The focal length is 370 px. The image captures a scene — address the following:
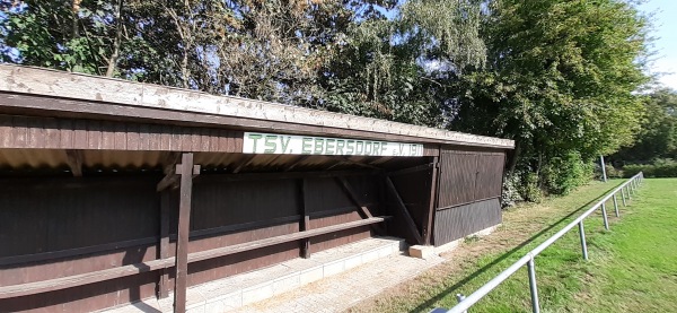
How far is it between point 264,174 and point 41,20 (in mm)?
6425

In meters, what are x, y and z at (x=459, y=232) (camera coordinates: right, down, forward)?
(2.79, 1.74, 8.60)

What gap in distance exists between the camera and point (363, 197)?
8070mm

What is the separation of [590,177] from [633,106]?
35.9 ft

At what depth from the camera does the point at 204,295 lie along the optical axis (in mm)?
4816

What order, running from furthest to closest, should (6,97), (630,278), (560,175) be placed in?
(560,175) → (630,278) → (6,97)

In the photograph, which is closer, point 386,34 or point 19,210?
point 19,210

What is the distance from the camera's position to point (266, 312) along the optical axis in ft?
15.8

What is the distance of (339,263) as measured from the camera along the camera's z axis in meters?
6.39

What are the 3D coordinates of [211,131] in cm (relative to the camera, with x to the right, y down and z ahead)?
(-125, -24, 369)

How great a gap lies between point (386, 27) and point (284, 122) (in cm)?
975

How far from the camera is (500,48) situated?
1515 cm

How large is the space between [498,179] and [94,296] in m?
9.54

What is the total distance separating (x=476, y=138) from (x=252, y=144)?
6082 millimetres

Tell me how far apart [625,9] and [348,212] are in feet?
51.9

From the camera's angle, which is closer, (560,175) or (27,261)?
(27,261)

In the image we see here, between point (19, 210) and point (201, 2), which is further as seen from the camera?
point (201, 2)

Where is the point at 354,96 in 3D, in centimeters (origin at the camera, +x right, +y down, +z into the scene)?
(56, -206, 1290)

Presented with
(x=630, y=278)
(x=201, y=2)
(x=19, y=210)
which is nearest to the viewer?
(x=19, y=210)

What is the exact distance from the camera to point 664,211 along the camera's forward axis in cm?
1105

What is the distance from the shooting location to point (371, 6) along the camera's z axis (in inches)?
576

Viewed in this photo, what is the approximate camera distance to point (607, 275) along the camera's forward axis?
18.3 ft

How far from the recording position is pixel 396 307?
4.94 meters
